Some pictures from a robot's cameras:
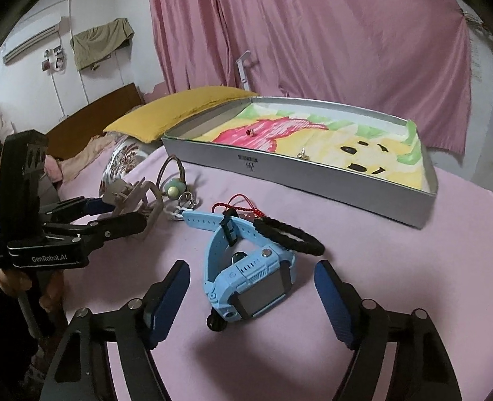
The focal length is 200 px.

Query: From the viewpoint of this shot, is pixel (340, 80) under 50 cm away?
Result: no
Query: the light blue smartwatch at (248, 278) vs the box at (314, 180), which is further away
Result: the box
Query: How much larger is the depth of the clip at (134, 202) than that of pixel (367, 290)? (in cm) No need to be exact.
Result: 7 cm
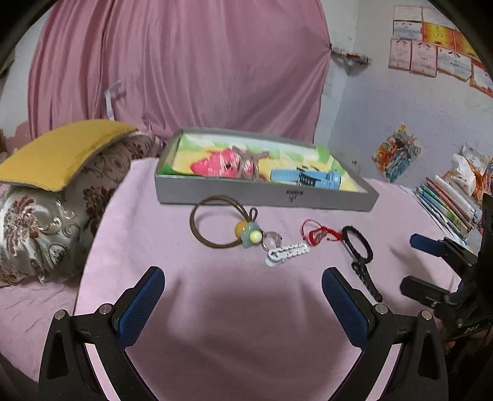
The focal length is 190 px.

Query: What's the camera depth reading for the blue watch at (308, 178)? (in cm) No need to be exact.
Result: 28 cm
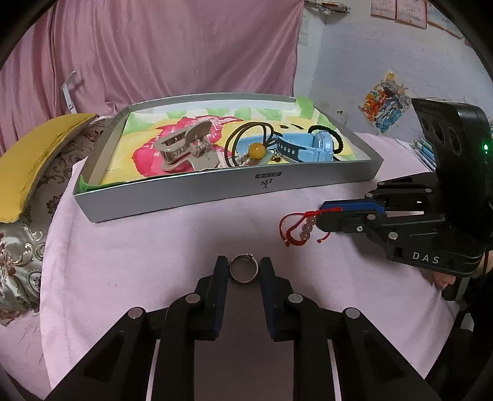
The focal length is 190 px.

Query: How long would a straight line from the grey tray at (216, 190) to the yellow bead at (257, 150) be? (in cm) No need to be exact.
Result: 7 cm
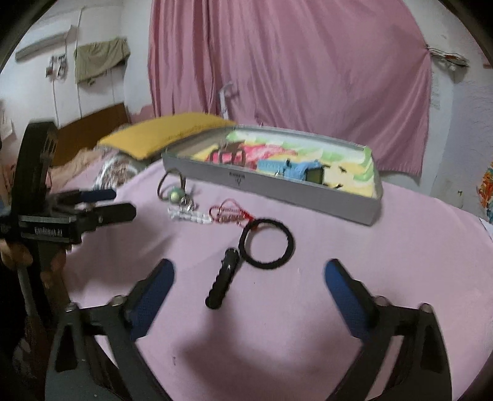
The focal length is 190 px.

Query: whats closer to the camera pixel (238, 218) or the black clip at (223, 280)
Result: the black clip at (223, 280)
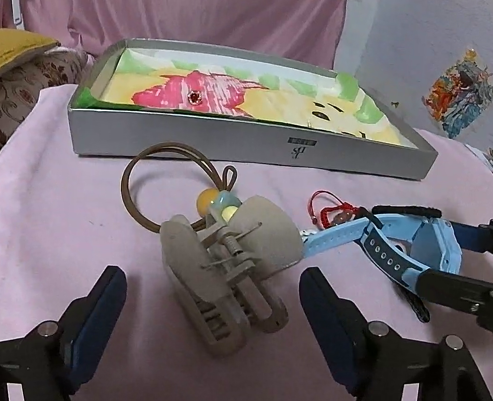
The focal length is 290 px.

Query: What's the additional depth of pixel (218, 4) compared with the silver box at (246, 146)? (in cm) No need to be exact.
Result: 84 cm
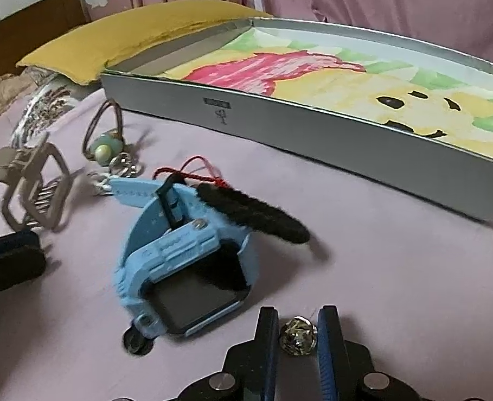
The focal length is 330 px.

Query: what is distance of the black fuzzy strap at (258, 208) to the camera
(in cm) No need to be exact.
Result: 13 cm
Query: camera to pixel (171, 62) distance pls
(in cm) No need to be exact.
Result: 36 cm
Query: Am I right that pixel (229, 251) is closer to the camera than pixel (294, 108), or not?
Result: yes
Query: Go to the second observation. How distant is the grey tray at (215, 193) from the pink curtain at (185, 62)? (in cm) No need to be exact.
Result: 121 cm
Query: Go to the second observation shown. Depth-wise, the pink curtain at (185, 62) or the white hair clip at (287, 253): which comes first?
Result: the white hair clip
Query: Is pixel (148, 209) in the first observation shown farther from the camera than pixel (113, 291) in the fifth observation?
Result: yes
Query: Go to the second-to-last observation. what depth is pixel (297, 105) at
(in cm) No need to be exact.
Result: 33 cm
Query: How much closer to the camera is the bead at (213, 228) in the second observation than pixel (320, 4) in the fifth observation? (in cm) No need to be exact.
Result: 92 cm
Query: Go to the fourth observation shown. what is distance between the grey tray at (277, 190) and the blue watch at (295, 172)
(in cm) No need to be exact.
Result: 3 cm
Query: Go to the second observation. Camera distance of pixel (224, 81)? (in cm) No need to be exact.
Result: 101 cm
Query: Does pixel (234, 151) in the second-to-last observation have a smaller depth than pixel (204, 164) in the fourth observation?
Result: yes
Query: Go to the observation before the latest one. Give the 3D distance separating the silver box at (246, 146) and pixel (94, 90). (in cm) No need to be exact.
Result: 15 cm
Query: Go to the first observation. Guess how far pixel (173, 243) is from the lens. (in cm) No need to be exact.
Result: 17 cm
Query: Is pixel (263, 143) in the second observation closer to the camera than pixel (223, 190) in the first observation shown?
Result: no
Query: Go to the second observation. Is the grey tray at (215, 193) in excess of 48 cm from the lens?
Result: no
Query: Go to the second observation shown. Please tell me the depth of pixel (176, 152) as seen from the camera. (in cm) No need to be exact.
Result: 32 cm
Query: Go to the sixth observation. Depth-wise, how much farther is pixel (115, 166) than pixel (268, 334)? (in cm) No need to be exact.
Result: 13 cm
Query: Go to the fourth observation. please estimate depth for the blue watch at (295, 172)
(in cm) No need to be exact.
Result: 22 cm
